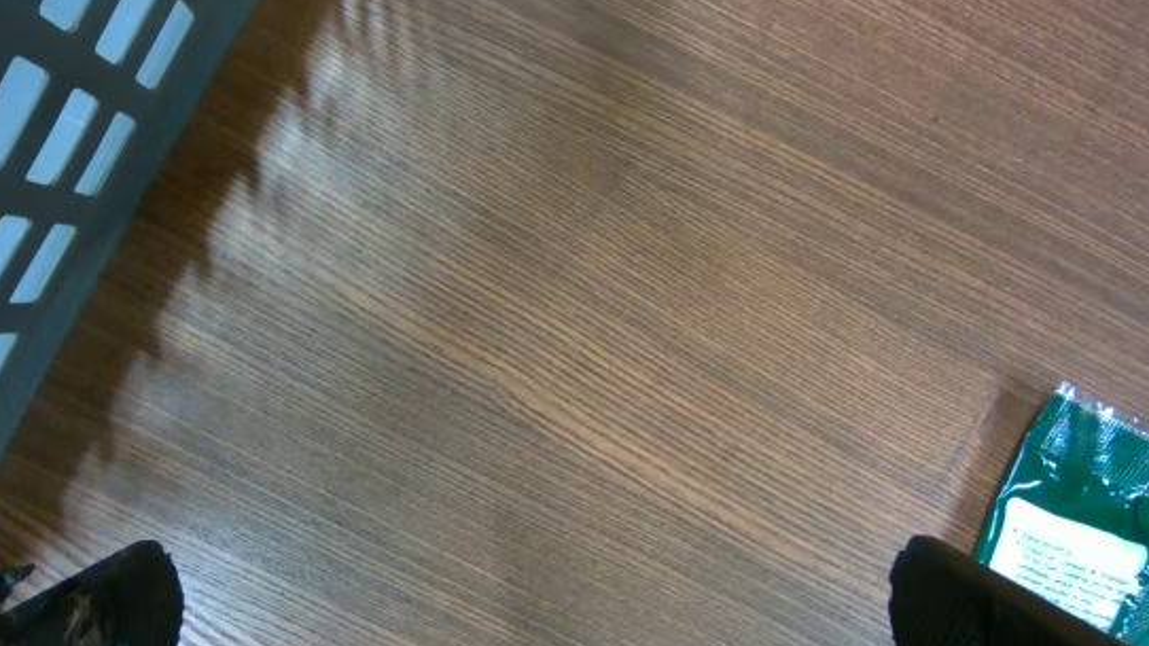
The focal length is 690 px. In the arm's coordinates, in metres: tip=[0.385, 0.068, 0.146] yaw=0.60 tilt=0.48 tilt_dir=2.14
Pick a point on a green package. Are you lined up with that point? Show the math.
Green package: pixel (1101, 522)
Where the gripper would land: (529, 436)
Error right in the picture ≈ 0.212 m
Error up in the picture ≈ -0.031 m
Picture right, in the arm's axes = (cos(yaw), sin(yaw)) = (cos(0.60), sin(0.60)) = (0.825, 0.565)
Picture up, in the arm's axes = (-sin(yaw), cos(yaw)) = (-0.565, 0.825)
Move = error right * picture right + error up * picture up = 0.212 * (0.825, 0.565) + (-0.031) * (-0.565, 0.825) = (0.192, 0.094) m
New position = tip + move = (0.385, 0.068) + (0.192, 0.094) = (0.577, 0.162) m
Distance to move = sqrt(0.192^2 + 0.094^2) = 0.214 m
Lined up (within 0.02 m)? 0.214 >= 0.02, so no
